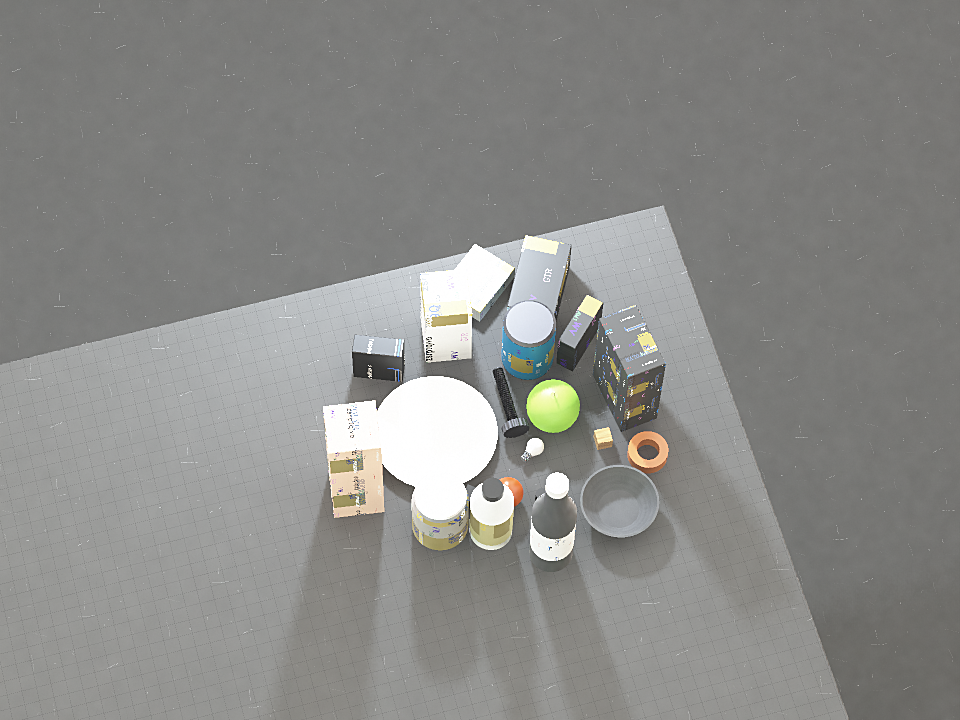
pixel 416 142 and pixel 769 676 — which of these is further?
pixel 416 142

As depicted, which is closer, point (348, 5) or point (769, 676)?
point (769, 676)

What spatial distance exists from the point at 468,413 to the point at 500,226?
1.14 meters

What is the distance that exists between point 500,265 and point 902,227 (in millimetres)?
1264

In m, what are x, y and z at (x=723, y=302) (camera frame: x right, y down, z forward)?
(0.437, -0.103, 4.777)

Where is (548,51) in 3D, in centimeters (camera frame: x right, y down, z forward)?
(12.9, -58.2, 501.4)

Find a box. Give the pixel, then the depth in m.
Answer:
(446, 315), 3.671 m

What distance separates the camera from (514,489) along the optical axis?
3.66 m

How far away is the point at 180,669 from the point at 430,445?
471 millimetres

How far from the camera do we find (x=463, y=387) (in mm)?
3759

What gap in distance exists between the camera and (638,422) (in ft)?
12.27

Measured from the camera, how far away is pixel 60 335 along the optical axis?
4729 mm

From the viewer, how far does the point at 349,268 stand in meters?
4.80

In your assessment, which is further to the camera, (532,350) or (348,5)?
(348,5)

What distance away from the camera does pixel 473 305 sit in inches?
149.73

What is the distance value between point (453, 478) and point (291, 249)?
1.31 metres

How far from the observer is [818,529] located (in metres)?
4.58

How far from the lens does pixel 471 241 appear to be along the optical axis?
4.83m
